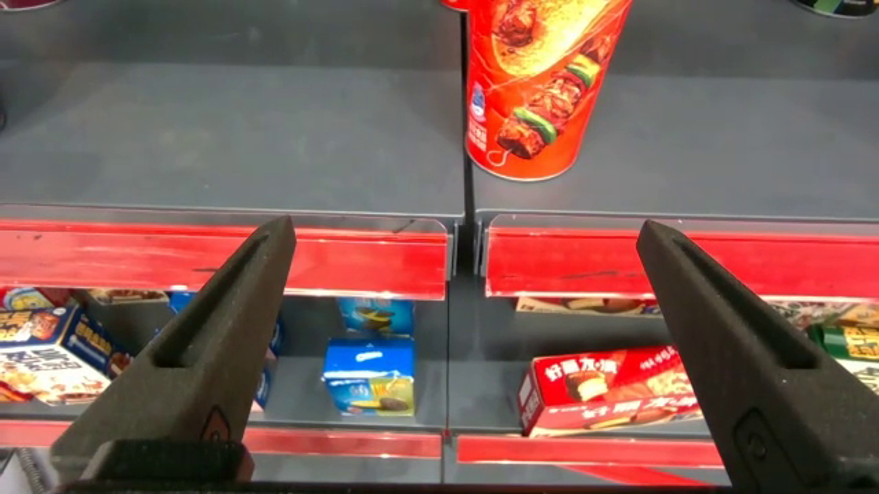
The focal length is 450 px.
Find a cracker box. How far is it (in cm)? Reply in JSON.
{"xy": [602, 390], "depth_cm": 44.3}
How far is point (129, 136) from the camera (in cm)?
27.6
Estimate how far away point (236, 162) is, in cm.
26.0
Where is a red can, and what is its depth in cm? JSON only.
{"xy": [541, 40], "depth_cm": 18.8}
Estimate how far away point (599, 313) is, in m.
0.56
